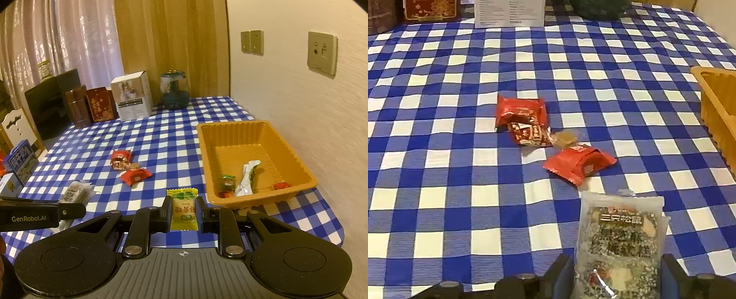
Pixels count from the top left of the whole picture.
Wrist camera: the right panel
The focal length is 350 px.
Q: Give the depth of point (538, 114) relative to the camera. Measure in millimetres. Roughly is fine.
A: 433
Q: At what distance from the camera does point (709, 122) appear in millimetres? Roughly is fine.
A: 435
Q: Is the blue-and-white checked cloth near (392, 142) nearer the camera than point (481, 256) is? Yes or no?
A: No
Q: Point (575, 86) — depth in millimetres? Roughly is fine.
A: 507
Q: Tell me how far into the scene point (660, 204) sits, measured from the camera. Measure in millimetres. Roughly is fine.
A: 157
Q: How far is the blue-and-white checked cloth near (392, 142) from point (481, 256) in millimetres? Roughly is fine.
A: 195
Q: distance from camera to point (532, 103) in millimetres? Roughly is fine.
A: 431
Q: the depth at point (617, 68) in millimetres? Roughly is fine.
A: 555
